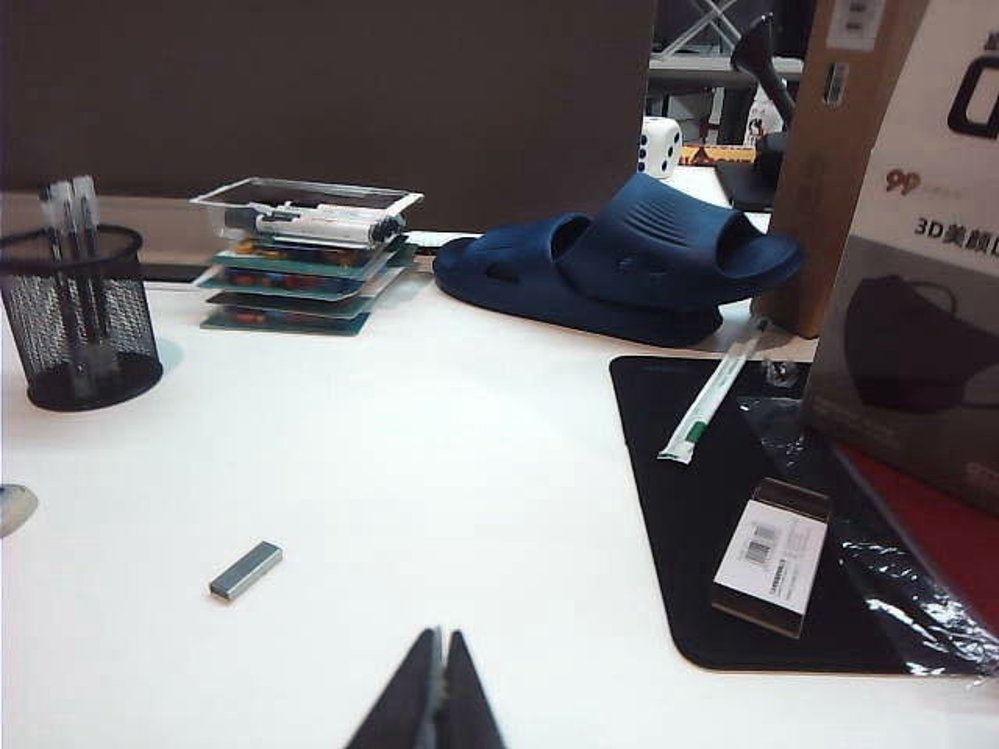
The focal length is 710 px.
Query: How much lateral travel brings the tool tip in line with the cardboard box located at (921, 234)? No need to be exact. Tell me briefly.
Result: Probably 0.21 m right.
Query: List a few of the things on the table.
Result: Pens, slippers, boxes, a black mat
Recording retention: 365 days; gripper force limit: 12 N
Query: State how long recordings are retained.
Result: 365 days
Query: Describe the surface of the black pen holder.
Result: Its sides are made of a fine black mesh.
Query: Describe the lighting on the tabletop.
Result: Bright, with the white surface nearly washed out
